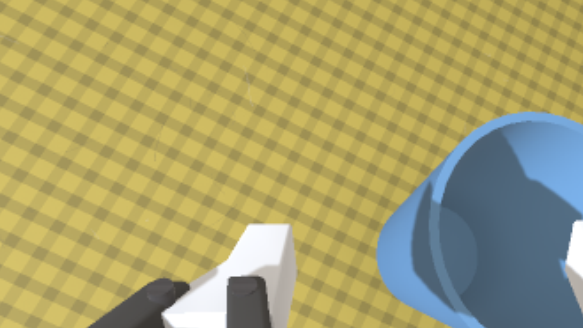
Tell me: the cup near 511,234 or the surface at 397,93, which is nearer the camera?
The cup near 511,234

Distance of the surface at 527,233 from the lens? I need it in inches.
9.0in

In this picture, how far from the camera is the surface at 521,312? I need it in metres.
0.206m

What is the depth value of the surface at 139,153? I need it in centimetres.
26.9cm

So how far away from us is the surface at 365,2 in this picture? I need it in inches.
11.6in

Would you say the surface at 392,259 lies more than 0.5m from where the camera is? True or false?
False

